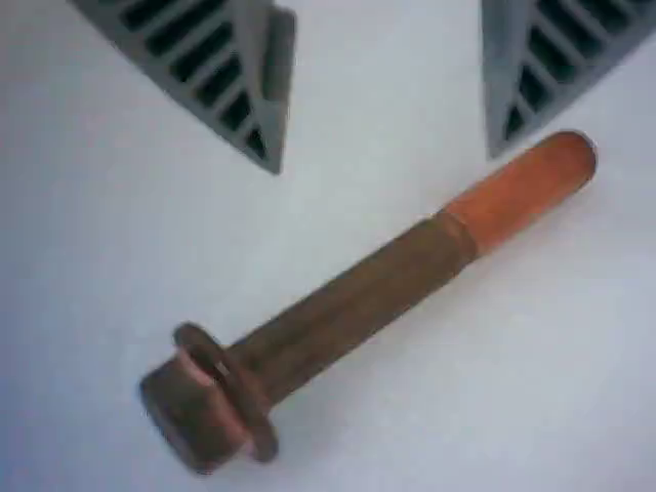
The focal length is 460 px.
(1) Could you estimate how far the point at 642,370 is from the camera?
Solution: Its depth is about 194 mm.
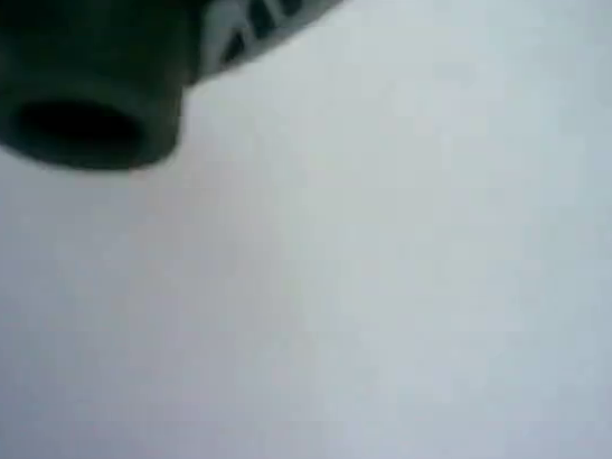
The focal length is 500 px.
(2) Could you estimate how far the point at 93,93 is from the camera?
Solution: Its depth is about 63 mm.
